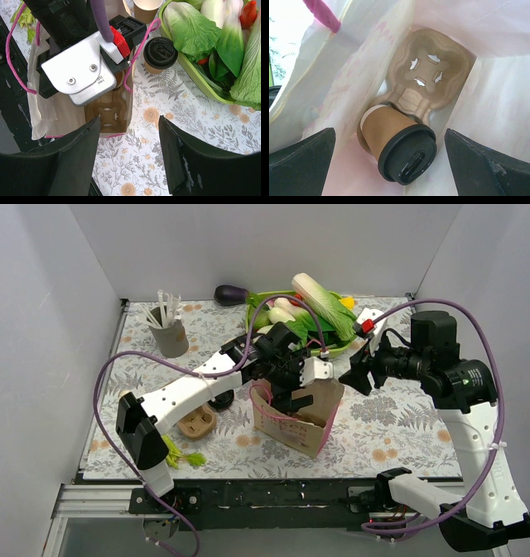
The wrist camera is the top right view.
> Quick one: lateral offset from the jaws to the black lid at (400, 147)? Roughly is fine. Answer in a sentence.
That's 1 centimetre right.
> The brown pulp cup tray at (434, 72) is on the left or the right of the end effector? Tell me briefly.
Right, I think.
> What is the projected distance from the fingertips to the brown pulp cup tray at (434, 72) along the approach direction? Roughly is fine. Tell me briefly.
Roughly 14 centimetres ahead of the tips.
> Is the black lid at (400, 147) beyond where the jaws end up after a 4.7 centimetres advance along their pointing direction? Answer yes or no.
No.
